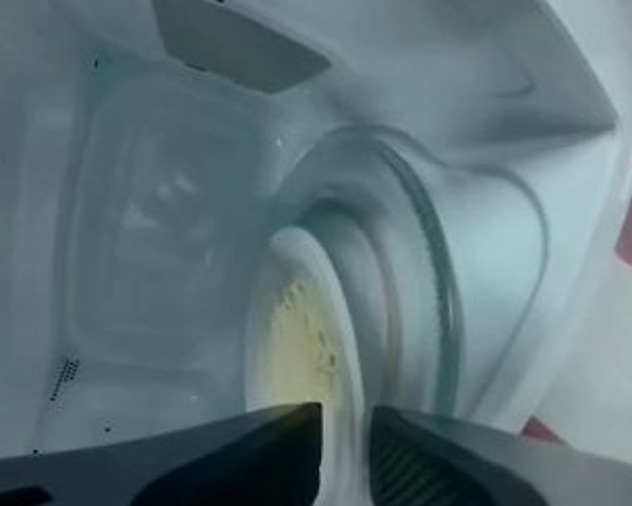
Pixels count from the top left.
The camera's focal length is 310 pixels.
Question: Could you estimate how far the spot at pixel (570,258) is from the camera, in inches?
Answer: 2.7 in

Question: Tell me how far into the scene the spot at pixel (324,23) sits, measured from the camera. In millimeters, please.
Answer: 76 mm

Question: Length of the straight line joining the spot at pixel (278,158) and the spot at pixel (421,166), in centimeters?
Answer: 17.8 cm

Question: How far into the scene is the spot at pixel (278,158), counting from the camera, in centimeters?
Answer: 27.6 cm

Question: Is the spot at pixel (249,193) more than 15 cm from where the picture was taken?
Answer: Yes

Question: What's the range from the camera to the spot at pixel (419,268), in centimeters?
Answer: 11.9 cm

